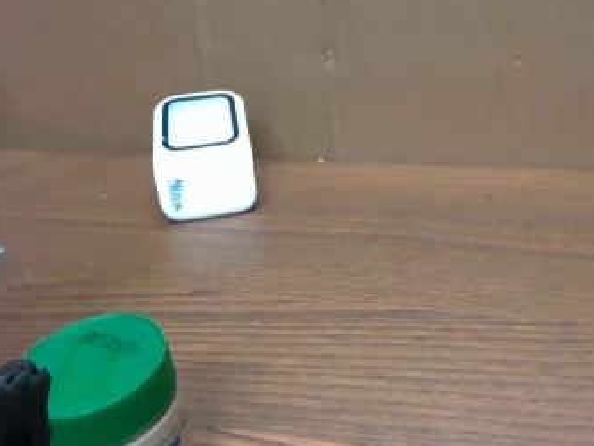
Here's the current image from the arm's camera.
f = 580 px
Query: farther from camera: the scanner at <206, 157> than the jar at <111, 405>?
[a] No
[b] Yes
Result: [b] Yes
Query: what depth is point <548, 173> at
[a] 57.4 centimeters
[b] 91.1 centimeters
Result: [a] 57.4 centimeters
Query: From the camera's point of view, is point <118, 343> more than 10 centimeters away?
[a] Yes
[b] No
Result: [a] Yes
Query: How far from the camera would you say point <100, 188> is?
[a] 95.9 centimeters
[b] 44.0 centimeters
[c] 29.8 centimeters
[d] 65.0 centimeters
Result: [d] 65.0 centimeters
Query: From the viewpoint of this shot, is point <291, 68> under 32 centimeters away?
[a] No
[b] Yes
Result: [a] No
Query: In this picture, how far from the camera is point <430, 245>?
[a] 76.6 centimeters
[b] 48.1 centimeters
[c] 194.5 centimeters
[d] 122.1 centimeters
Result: [b] 48.1 centimeters
